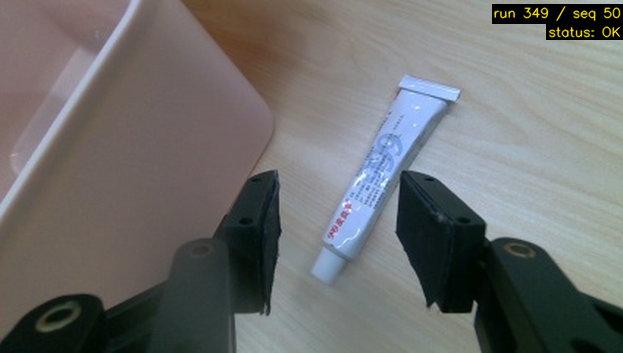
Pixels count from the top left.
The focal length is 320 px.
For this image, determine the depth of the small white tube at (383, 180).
6.9 inches

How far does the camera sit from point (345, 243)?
6.8 inches

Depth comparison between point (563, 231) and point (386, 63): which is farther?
point (386, 63)

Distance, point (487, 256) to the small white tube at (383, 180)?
4.1 inches

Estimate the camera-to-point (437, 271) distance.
3.0 inches

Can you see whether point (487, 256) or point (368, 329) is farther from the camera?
point (368, 329)

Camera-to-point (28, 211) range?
4.2 inches

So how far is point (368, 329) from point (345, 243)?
2.0 inches

